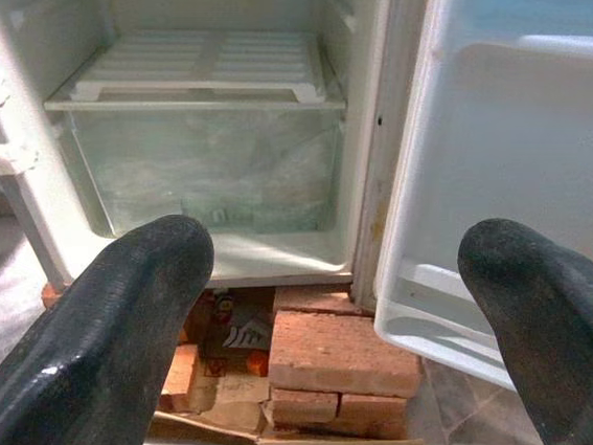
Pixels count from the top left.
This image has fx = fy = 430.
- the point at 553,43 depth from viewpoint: 28cm
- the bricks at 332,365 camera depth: 59cm
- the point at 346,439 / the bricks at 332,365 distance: 15cm
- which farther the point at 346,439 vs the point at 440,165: the point at 346,439
